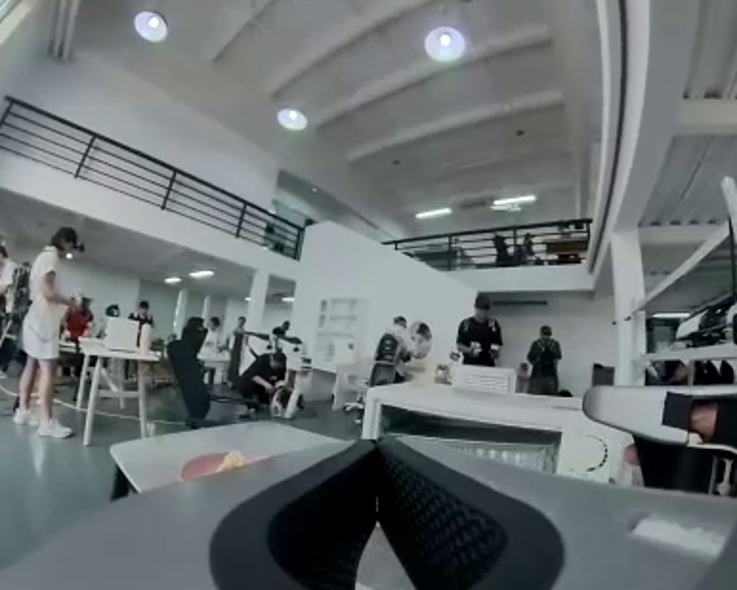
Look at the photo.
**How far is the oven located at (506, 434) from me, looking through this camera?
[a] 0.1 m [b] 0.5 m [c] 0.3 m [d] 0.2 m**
[b]

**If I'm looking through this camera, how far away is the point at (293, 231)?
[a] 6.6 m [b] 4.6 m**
[a]

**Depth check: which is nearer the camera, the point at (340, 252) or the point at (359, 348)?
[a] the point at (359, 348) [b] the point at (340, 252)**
[a]

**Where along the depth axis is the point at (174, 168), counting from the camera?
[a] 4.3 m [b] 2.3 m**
[a]

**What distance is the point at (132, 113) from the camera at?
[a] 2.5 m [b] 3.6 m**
[b]

